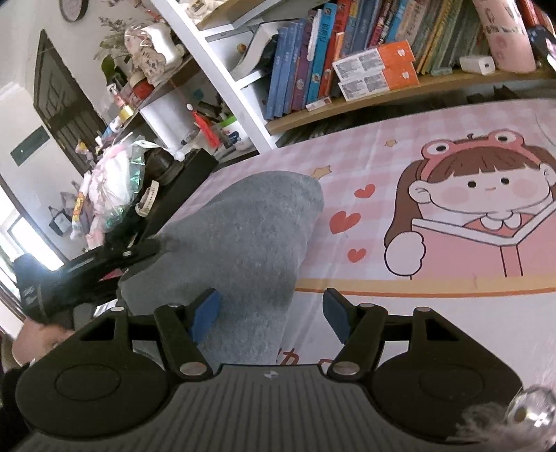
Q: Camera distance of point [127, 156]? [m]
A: around 0.619 m
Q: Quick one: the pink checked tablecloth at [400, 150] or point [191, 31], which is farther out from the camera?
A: point [191, 31]
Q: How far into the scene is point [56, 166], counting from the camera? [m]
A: around 1.858 m
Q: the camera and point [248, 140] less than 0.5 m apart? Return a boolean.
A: false
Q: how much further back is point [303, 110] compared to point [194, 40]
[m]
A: around 0.118 m
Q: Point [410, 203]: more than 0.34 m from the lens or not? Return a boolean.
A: false
